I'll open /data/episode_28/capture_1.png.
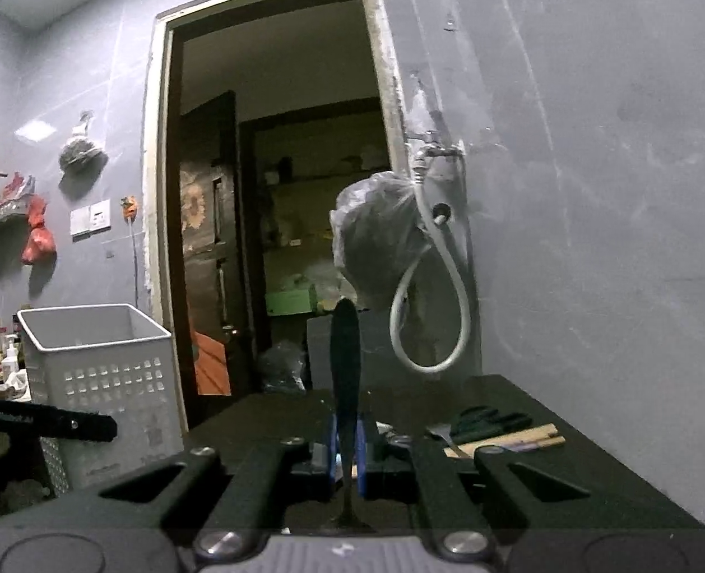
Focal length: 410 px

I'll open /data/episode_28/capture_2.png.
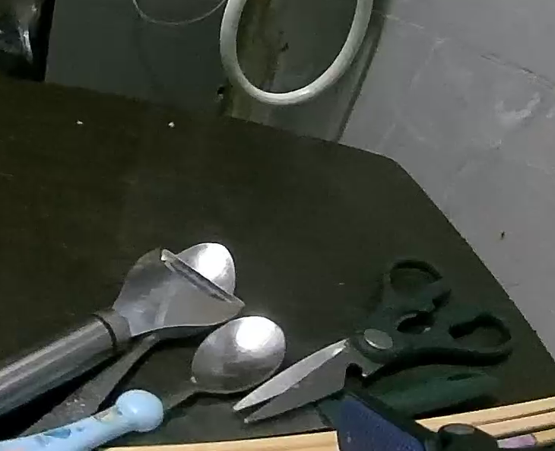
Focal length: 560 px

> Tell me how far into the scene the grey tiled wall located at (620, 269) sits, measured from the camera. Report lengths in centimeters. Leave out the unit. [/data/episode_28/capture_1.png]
27.6
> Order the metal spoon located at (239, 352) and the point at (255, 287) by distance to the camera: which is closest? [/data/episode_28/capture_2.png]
metal spoon located at (239, 352)
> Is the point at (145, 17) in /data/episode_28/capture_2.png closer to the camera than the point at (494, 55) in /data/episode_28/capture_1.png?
Nope.
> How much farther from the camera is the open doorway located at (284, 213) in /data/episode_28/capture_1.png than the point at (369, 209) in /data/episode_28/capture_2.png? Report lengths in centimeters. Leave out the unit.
194.1
